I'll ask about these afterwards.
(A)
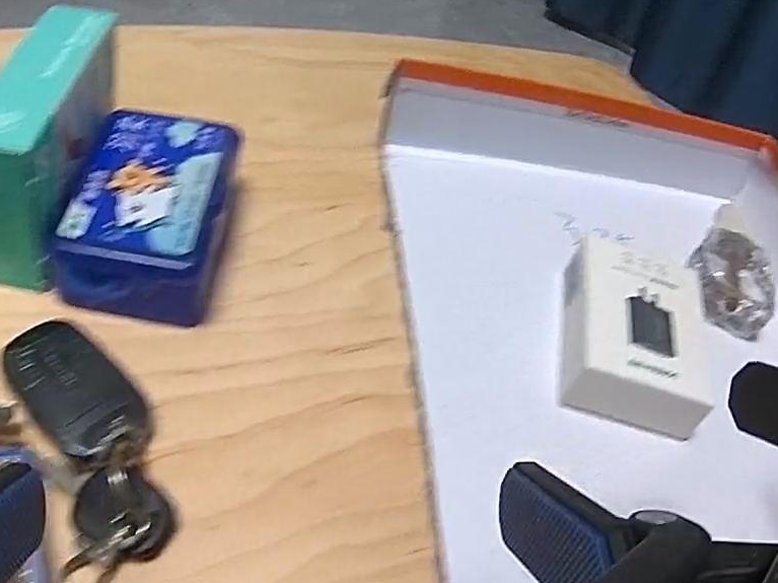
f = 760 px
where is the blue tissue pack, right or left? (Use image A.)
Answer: left
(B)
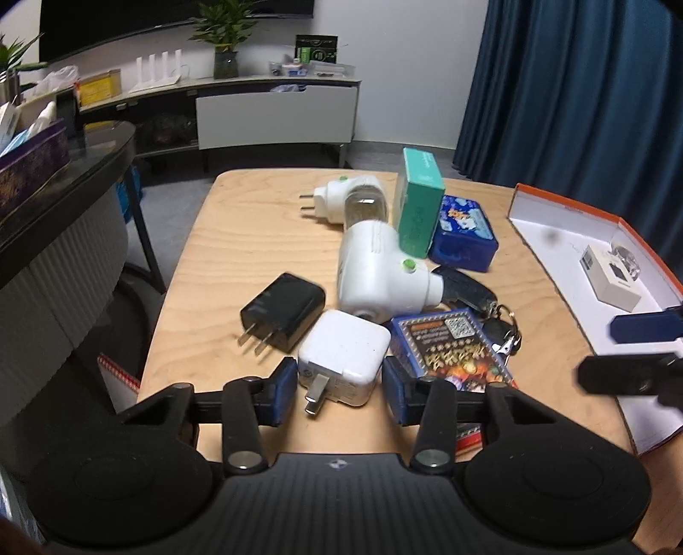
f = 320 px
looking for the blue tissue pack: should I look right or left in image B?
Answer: right
